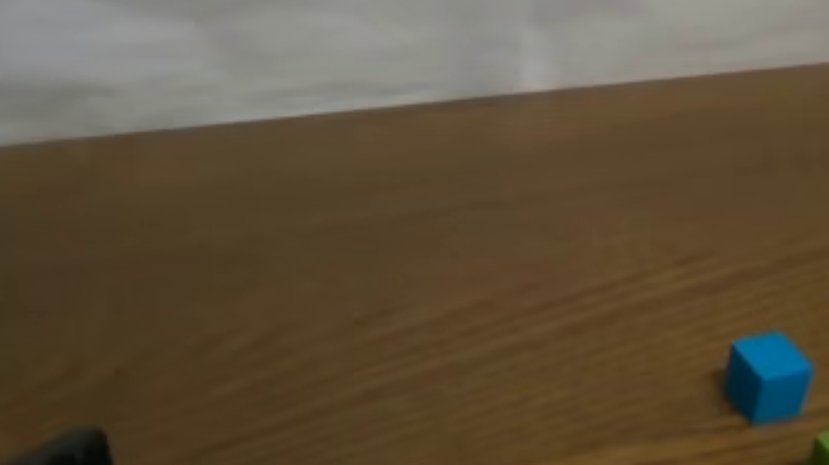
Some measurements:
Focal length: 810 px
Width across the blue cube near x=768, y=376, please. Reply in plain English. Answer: Something like 3.5 centimetres.
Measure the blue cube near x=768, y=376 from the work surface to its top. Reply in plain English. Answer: It's 2.8 centimetres tall.
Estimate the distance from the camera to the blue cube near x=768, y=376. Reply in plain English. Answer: 34.7 centimetres.
